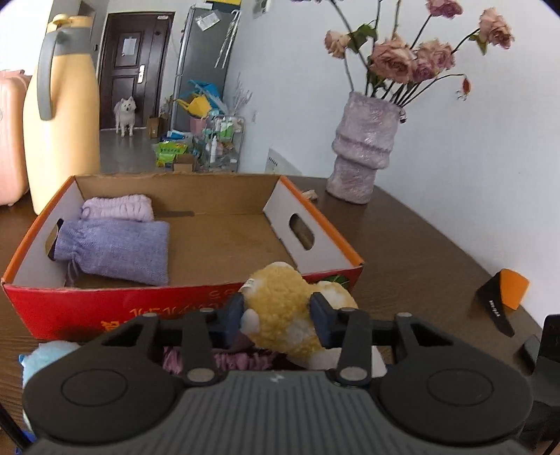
| measured depth of the surface at (73, 301) (cm) | 14.3 |
| 3D distance between the surface at (60, 256) and the surface at (73, 301) (cm) | 9.5 |
| the surface at (319, 32) depth from viewpoint (cm) | 96.3 |
| the surface at (478, 252) range from camera (cm) | 46.9 |
| 3D dist the surface at (319, 32) to the surface at (352, 261) (cm) | 122.8 |
| more distant: the surface at (178, 134) or the surface at (287, 147) | surface at (178, 134) |
| camera range to the surface at (352, 261) (cm) | 25.1 |
